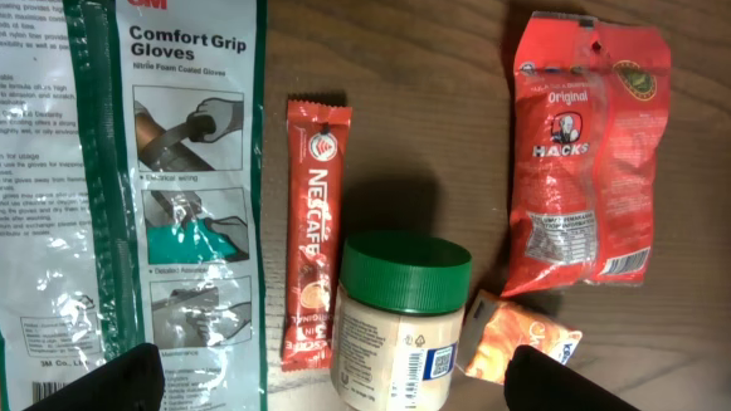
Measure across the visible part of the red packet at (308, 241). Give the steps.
Physical span ≈ 15.4 cm
Edge pixels: (298, 368), (320, 104)
Apparent span = √((320 − 298)² + (368 − 104)²) = 265 px
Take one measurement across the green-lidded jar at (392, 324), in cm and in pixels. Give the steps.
Physical span ≈ 6.0 cm
Edge pixels: (336, 316), (458, 335)
Apparent span = √((458 − 336)² + (335 − 316)²) = 123 px
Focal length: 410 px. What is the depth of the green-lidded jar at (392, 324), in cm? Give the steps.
Depth = focal length × physical span / apparent span = 410 × 6.0 / 123 = 20.0 cm
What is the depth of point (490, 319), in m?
0.245
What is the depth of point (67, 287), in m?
0.198
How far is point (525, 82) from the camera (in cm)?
21.7
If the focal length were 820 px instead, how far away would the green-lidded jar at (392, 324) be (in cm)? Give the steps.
Depth = focal length × physical span / apparent span = 820 × 6.0 / 123 = 40.0 cm
